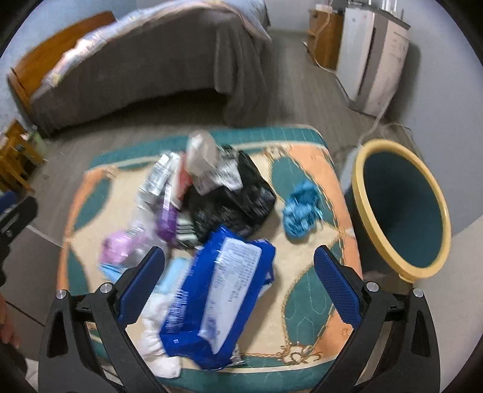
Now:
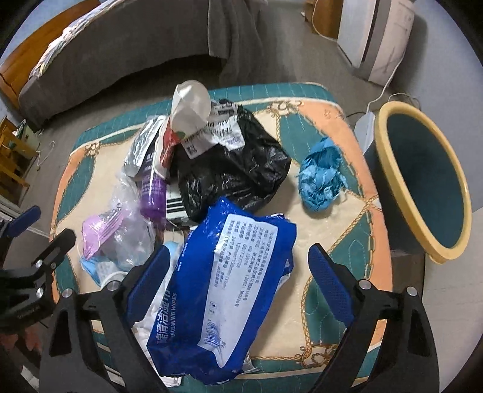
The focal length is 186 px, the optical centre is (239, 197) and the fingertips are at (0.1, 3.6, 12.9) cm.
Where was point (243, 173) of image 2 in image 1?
[239, 208]
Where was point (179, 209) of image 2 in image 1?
[189, 232]
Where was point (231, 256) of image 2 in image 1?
[228, 266]
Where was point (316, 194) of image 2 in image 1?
[295, 225]
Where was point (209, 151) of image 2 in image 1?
[215, 190]
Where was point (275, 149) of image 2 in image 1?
[265, 189]
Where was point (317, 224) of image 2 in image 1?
[296, 248]
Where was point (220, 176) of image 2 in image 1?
[221, 209]
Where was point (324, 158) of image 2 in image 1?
[303, 196]
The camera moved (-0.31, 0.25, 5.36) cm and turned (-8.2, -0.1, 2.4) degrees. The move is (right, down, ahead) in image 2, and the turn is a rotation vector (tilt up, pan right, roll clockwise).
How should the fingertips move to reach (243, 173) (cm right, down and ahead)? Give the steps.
Same point in image 1: (239, 208)
Lens distortion: small
Corrected for the turn = (239, 208) rotated by (8.2, 0.1, -2.4) degrees = (239, 181)
Parallax in y = 181 - 173 = 8 px, too small to triangulate
Depth ≈ 16.7 cm
Right of the camera = (x - centre x) * depth / focal length = (243 - 239) * 16.7 / 186 = 0.4 cm
Down from the camera = (y - centre y) * depth / focal length = (173 - 197) * 16.7 / 186 = -2.2 cm
From the fingertips = (right, down, depth) - fingertips = (0.4, -2.2, 16.7) - (0.1, 3.6, 12.9) = (0.3, -5.8, 3.8) cm
Is that point where the fingertips would close? no
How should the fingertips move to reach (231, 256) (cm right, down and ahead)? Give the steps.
Same point in image 1: (228, 266)
Lens distortion: too large to triangulate
Depth ≈ 10.6 cm
Right of the camera = (x - centre x) * depth / focal length = (231 - 239) * 10.6 / 186 = -0.5 cm
Down from the camera = (y - centre y) * depth / focal length = (256 - 197) * 10.6 / 186 = 3.4 cm
From the fingertips = (right, down, depth) - fingertips = (-0.5, 3.4, 10.6) - (0.1, 3.6, 12.9) = (-0.6, -0.2, -2.3) cm
Is that point where the fingertips would close? yes
